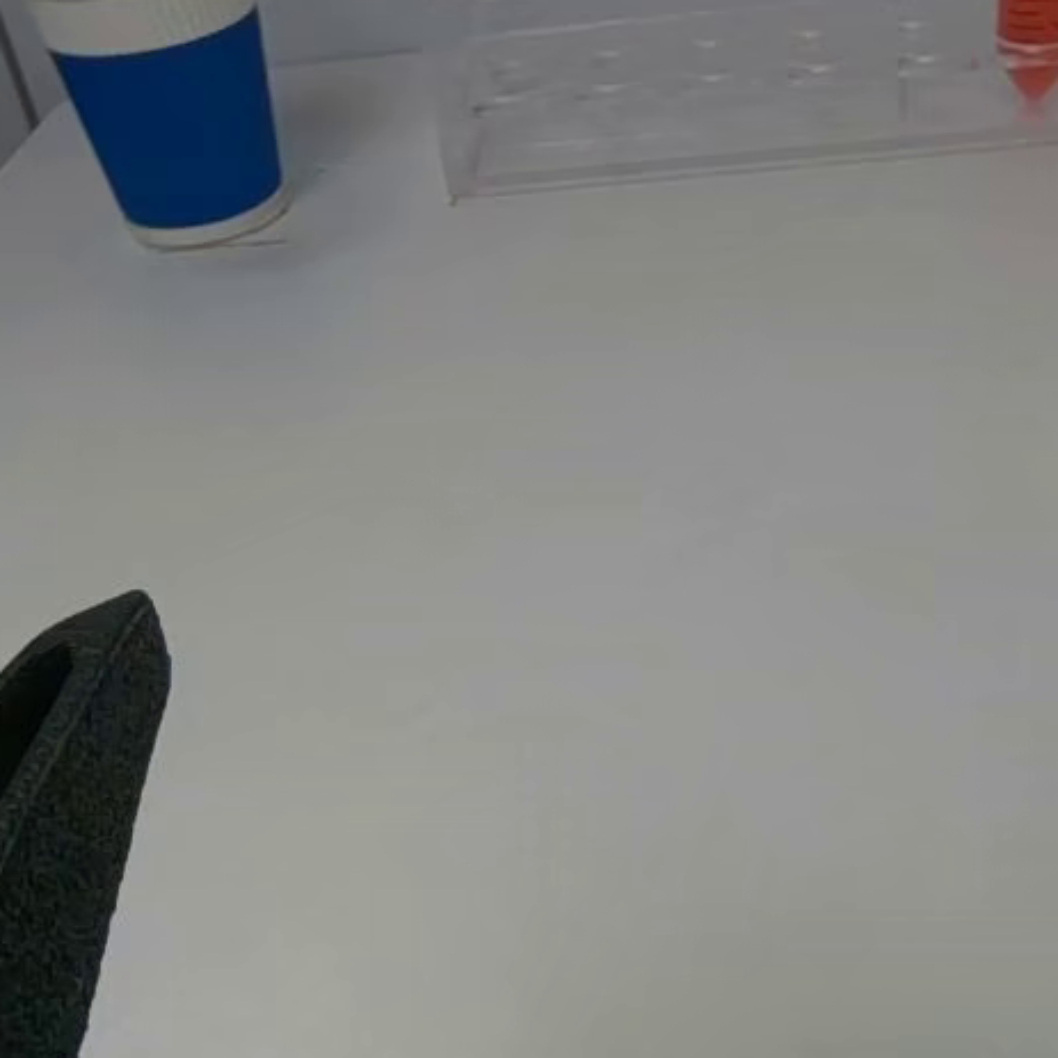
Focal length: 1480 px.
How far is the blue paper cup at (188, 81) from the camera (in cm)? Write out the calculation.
True size ≈ 6.5 cm
Opposite edges: (71, 97), (266, 72)
Size in pixels = √((266 - 71)² + (97 - 72)²) = 197 px
Distance from the camera = focal length · true size / size in pixels = 1480 · 6.5 / 197 = 48.8 cm
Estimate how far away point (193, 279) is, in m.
0.511
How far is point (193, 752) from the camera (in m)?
0.320
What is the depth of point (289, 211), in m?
0.547
